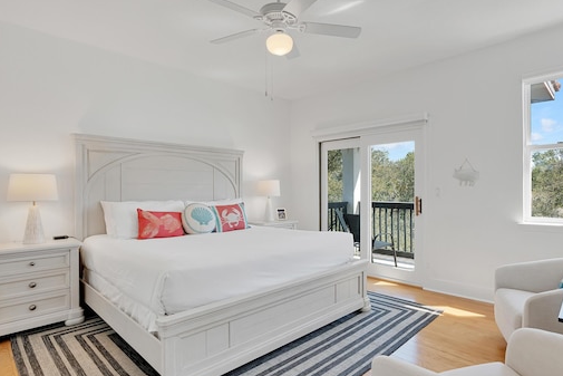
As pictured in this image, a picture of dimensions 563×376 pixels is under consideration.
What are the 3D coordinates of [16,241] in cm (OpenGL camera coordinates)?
(-241, -49, -318)

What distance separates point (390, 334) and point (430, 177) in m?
2.00

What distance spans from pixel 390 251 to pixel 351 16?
2.93 m

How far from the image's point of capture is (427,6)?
2.68 metres

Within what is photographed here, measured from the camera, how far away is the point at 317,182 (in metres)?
5.26

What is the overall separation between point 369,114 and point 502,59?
1629 mm

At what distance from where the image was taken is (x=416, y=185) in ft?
13.3

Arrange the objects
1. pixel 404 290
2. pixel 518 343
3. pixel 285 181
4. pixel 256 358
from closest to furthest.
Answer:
pixel 518 343 → pixel 256 358 → pixel 404 290 → pixel 285 181

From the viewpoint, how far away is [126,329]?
2.33 meters

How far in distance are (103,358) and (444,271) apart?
347 centimetres

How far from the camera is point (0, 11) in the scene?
3.00m

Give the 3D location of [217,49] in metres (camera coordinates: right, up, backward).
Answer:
(-0.67, 1.48, -3.65)

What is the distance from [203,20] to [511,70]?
3050mm

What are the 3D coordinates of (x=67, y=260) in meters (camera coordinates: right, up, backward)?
(-1.88, -0.64, -3.05)

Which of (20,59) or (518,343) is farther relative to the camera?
(20,59)

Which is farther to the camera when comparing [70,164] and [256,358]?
[70,164]

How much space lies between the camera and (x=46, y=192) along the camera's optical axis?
3020 millimetres

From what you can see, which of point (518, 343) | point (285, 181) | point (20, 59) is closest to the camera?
point (518, 343)

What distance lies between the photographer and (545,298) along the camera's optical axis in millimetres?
1840

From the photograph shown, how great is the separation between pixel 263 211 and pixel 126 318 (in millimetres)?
3049

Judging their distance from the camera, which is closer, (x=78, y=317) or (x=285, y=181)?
(x=78, y=317)

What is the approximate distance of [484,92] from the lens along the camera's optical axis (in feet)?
11.4

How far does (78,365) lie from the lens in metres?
2.33
